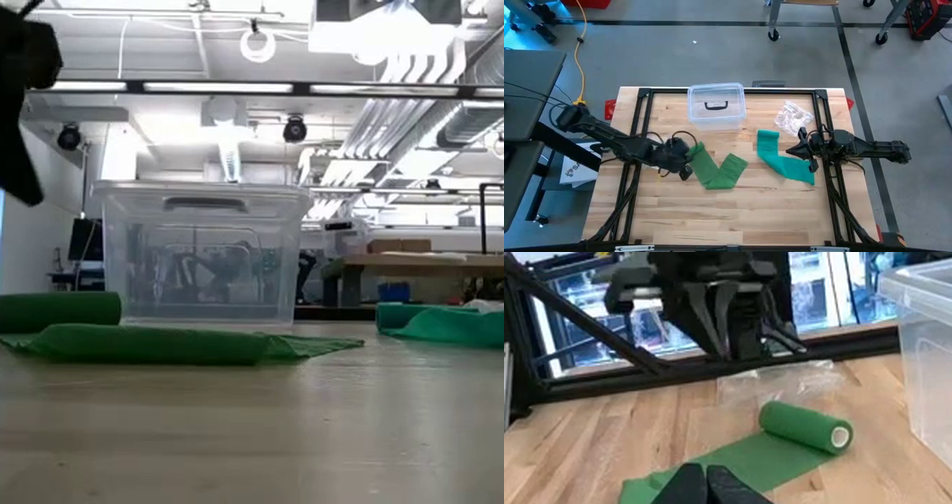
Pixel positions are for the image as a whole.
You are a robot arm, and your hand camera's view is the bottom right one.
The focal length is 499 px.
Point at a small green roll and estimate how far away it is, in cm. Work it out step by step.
Position in the image: (804, 426)
Edge pixels: (761, 412), (851, 442)
Span in the image = sqrt((851 - 761)**2 + (442 - 412)**2) = 95 px
Real span ~ 10.0 cm
Depth = focal length * real span / span in the image = 499 * 10.0 / 95 = 52.5 cm
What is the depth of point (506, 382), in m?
0.756
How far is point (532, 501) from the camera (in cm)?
50.8
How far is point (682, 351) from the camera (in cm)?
82.7
